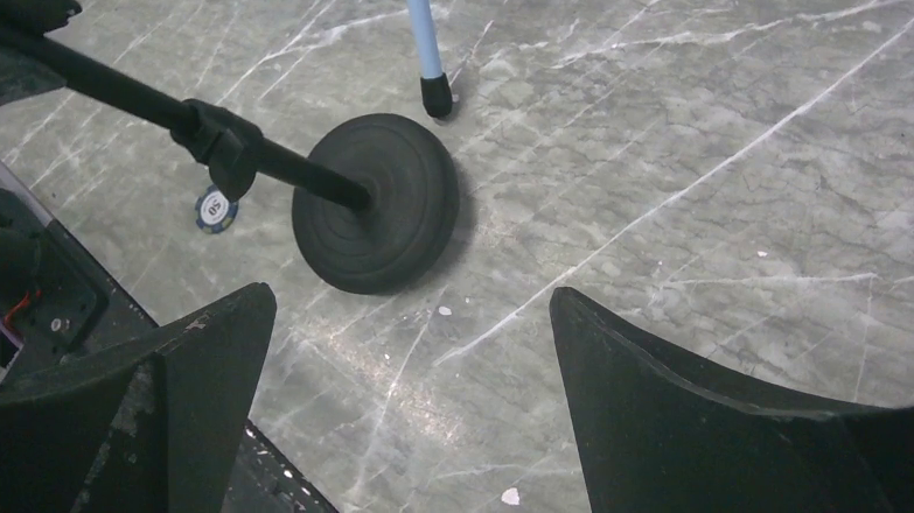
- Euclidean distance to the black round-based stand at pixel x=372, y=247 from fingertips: 15.4 centimetres.
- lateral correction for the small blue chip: Left by 15.9 centimetres.
